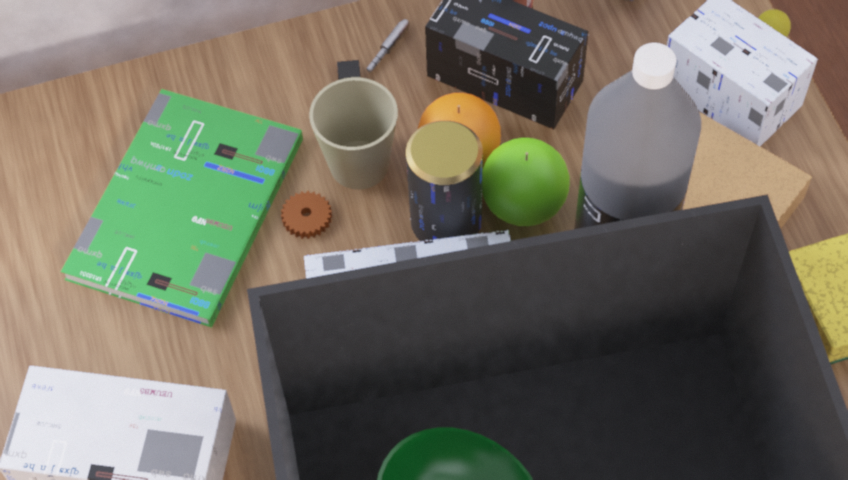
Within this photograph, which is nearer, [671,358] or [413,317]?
[413,317]

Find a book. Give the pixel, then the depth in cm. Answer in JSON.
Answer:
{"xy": [184, 207], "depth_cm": 138.7}

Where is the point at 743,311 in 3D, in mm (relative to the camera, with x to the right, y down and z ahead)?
(263, 59, 1235)

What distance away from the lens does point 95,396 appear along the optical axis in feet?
4.076

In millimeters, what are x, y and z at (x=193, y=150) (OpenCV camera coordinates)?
(-218, -85, 1419)

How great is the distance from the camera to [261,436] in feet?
4.223

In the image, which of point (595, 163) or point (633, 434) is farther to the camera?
point (633, 434)

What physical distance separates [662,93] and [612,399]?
0.309 metres

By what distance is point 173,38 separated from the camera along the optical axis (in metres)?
1.594

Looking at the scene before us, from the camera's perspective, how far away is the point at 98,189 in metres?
1.419

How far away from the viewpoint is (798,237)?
1.373 meters

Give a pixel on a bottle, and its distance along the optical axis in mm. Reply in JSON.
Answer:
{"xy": [638, 143], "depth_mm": 1129}

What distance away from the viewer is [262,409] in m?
1.300

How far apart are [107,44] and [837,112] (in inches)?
47.96

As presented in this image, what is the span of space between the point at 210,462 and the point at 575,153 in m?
0.463

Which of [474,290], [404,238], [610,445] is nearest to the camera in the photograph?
[474,290]

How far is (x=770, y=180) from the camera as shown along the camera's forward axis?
1361mm

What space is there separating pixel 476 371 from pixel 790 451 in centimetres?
27.4

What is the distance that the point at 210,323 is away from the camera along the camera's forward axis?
1334mm
